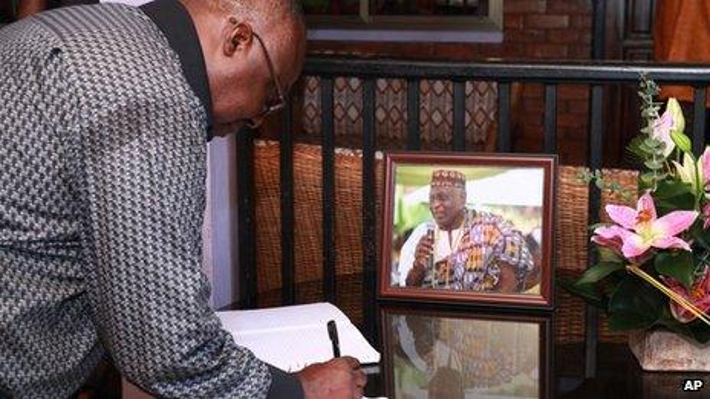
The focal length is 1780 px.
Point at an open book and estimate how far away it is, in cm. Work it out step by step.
Location: (296, 335)
Edge pixels: (224, 326), (378, 353)
Size in pixels = √((378 − 224)² + (353 − 326)²) = 156 px
True size ≈ 32.2 cm
Depth = focal length × true size / size in pixels = 1780 × 32.2 / 156 = 367.4 cm
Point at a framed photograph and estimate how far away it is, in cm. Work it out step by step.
Location: (468, 228)
Edge pixels: (384, 223), (551, 234)
Size in pixels = √((551 − 384)² + (234 − 223)²) = 167 px
True size ≈ 35.9 cm
Depth = focal length × true size / size in pixels = 1780 × 35.9 / 167 = 382.6 cm
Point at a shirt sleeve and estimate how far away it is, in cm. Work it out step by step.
Location: (153, 251)
Edge pixels: (117, 101), (190, 395)
Size in pixels = √((190 − 117)² + (395 − 101)²) = 303 px
True size ≈ 47.5 cm
Depth = focal length × true size / size in pixels = 1780 × 47.5 / 303 = 279.0 cm
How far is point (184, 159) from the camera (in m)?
2.800
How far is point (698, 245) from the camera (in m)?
3.456
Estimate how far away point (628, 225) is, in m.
3.426
